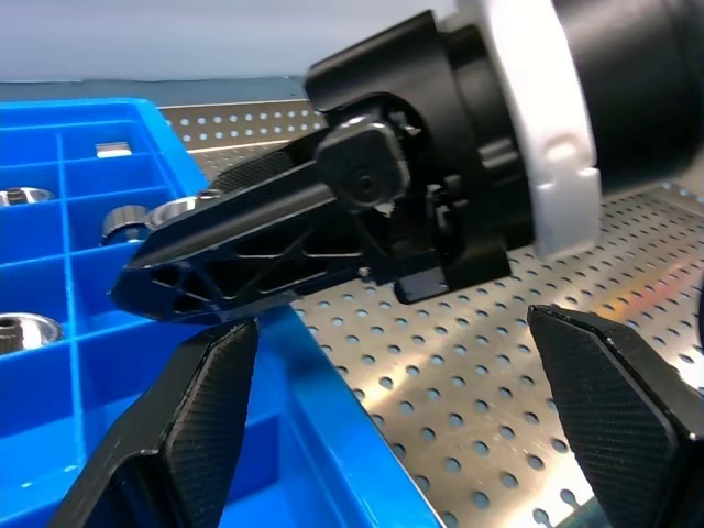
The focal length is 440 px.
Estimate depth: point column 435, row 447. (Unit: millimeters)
226 millimeters
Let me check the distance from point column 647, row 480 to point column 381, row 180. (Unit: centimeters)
6.6 centimeters
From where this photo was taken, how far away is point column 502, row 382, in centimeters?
26.2 centimeters
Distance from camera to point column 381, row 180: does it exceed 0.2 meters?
No
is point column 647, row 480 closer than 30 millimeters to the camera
No
